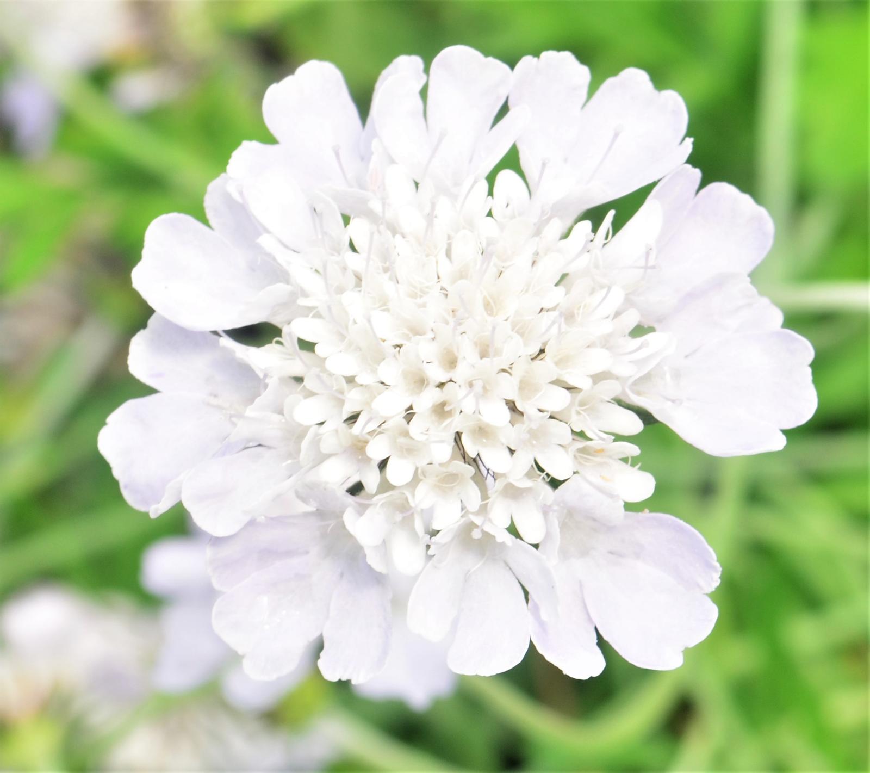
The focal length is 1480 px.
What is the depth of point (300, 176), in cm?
11.0
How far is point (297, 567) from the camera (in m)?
0.106
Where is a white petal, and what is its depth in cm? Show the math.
Position in the image: (731, 372)
Opposite edges: (708, 281), (750, 452)
Apparent size = √((750 − 708)² + (452 − 281)²) = 176 px
Real size ≈ 1.2 cm
Distance = focal length × real size ÷ apparent size = 1480 × 1.2 ÷ 176 = 10.1 cm
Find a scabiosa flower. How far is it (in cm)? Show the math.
Position in the image: (455, 370)
Opposite edges: (152, 511), (758, 208)
Apparent size = √((758 − 152)² + (511 − 208)²) = 678 px
Real size ≈ 4.8 cm
Distance = focal length × real size ÷ apparent size = 1480 × 4.8 ÷ 678 = 10.5 cm
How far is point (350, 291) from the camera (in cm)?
10.4
